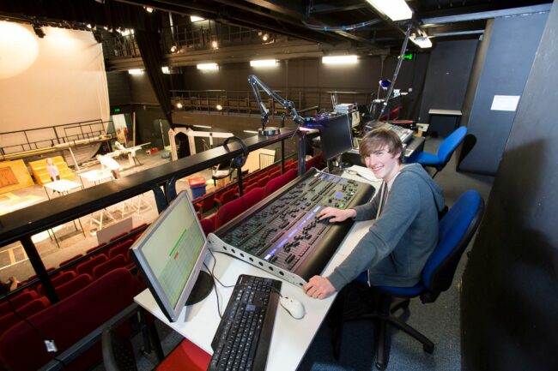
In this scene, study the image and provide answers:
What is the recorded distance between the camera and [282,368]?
2.51ft

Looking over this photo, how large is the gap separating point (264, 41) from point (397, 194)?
28.3 ft

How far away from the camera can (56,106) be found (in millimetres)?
9547

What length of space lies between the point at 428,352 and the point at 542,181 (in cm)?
123

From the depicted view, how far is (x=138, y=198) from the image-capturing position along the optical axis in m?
7.27

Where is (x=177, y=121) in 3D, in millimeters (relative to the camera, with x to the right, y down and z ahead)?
(-4627, -2928, 11031)

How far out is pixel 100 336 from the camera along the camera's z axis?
3.29 feet

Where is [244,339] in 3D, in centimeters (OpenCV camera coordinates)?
(-12, 53, 84)

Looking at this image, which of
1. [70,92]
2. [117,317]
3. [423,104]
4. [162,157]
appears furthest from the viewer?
[162,157]

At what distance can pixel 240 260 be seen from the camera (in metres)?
1.23

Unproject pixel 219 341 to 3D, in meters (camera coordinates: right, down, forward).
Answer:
(-0.21, 0.54, 0.84)

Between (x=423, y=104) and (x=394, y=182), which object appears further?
(x=423, y=104)

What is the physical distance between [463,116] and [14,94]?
13692 millimetres

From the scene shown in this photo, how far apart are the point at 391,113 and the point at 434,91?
8.08 ft

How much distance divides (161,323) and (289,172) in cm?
157

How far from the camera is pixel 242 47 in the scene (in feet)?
27.9

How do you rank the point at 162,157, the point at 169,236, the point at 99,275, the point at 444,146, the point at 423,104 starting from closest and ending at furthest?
the point at 169,236, the point at 99,275, the point at 444,146, the point at 423,104, the point at 162,157

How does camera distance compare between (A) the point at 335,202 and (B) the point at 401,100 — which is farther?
(B) the point at 401,100

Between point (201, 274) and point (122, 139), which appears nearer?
point (201, 274)

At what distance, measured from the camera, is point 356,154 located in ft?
8.66

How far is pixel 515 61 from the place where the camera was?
3627 mm

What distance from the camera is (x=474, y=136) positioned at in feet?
13.4

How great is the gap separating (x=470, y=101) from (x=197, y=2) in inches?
201
